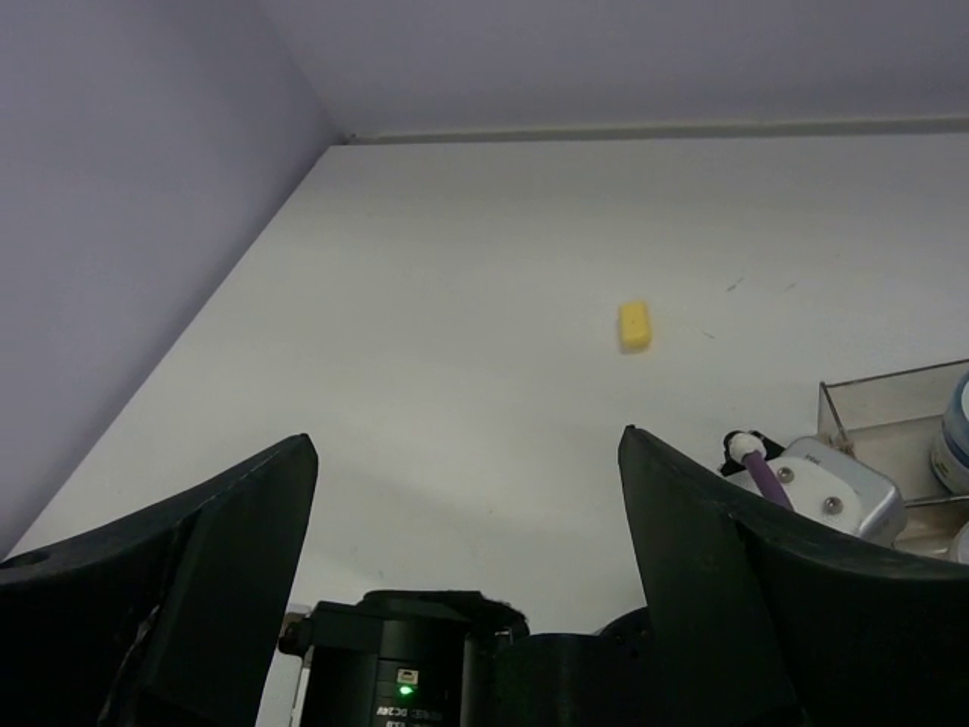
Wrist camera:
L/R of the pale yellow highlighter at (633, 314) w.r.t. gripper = right
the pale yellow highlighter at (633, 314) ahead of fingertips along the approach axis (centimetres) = 27.5
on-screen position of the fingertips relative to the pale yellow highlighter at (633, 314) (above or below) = below
